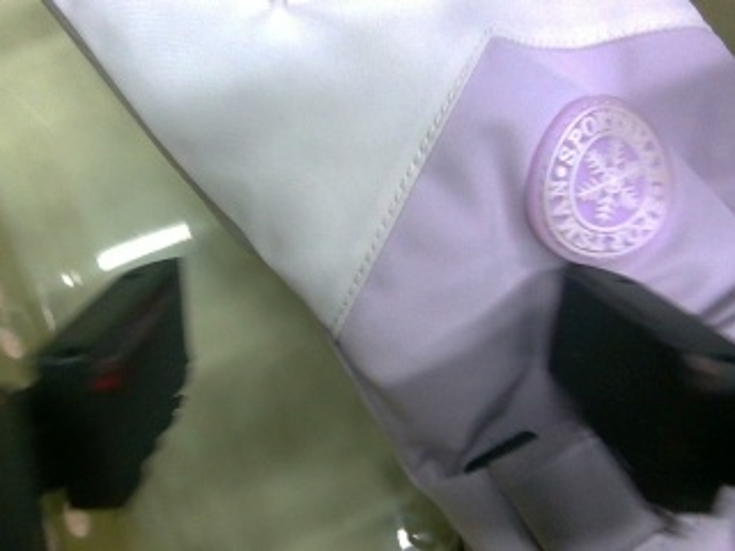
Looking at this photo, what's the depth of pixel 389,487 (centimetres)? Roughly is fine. Approximately 14 cm.
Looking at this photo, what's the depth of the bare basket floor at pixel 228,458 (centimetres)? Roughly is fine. Approximately 13 cm.
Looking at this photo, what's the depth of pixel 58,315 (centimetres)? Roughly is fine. Approximately 13 cm.
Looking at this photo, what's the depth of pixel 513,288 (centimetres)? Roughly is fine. Approximately 8 cm.
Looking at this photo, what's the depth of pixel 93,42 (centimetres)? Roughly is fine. Approximately 8 cm.
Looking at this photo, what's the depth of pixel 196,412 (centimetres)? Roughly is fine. Approximately 13 cm.
